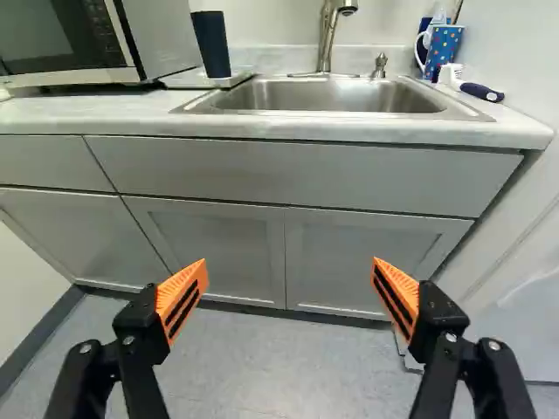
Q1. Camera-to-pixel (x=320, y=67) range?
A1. The distance between the lens and pixel (x=320, y=67) is 0.788m.

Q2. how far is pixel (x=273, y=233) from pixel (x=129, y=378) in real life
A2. The real-world distance between pixel (x=129, y=378) and pixel (x=273, y=233) is approximately 0.514m.

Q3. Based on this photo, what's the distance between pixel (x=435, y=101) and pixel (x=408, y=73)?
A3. The distance separating pixel (x=435, y=101) and pixel (x=408, y=73) is roughly 0.419m.

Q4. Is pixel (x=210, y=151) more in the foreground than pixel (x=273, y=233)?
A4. yes

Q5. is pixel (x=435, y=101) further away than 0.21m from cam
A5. yes

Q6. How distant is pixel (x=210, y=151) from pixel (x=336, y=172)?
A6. The actual distance between pixel (x=336, y=172) and pixel (x=210, y=151) is close to 0.270m.

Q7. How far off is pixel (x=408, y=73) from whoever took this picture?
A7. Pixel (x=408, y=73) has a depth from the camera of 0.783m.

